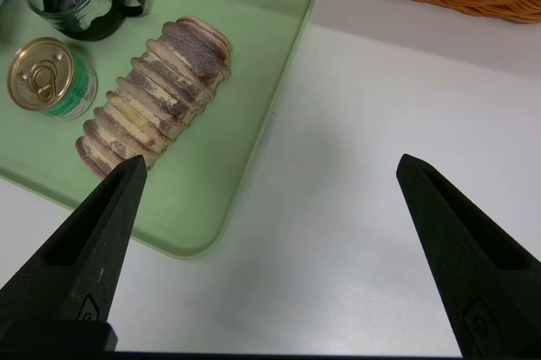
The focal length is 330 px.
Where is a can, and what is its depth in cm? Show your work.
Position in the image: (51, 76)
Edges: (42, 113), (63, 43)
Apparent size = √((63 − 42)² + (113 − 43)²) = 73 px
True size ≈ 6.3 cm
Distance = focal length × true size / apparent size = 330 × 6.3 / 73 = 28.5 cm
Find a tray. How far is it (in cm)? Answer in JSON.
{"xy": [14, 142], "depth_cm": 31.7}
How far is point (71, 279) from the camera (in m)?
0.069
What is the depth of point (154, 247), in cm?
27.3
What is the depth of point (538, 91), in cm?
24.3
